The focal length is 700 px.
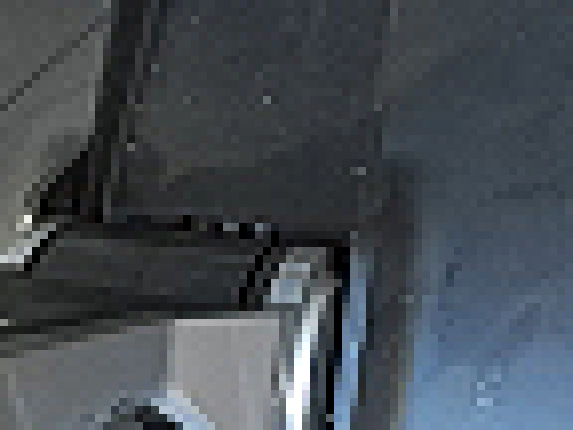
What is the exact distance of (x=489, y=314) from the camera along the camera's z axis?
14.96 inches

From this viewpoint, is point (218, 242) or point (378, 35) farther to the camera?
point (378, 35)

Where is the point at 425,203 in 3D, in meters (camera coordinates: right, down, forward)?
(0.079, -0.006, 0.399)

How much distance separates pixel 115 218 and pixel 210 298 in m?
0.17

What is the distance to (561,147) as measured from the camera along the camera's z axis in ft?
1.26

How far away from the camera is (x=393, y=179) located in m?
0.41

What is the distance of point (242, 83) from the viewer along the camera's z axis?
47.7cm

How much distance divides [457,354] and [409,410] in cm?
4.1

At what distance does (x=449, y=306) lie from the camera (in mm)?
386

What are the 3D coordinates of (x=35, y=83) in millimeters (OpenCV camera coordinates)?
(-175, -91, 487)

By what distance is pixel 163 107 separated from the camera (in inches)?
19.22

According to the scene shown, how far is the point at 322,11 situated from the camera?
0.47 metres

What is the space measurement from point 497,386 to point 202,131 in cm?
24.8

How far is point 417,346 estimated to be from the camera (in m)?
0.39

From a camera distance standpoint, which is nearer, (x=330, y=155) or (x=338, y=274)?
(x=338, y=274)

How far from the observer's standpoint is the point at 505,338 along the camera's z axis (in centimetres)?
37.6

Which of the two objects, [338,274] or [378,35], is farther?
[378,35]

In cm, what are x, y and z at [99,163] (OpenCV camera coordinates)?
(-12.8, -3.5, 47.3)

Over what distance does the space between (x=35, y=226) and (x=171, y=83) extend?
0.15 meters

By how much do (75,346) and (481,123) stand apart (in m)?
0.28
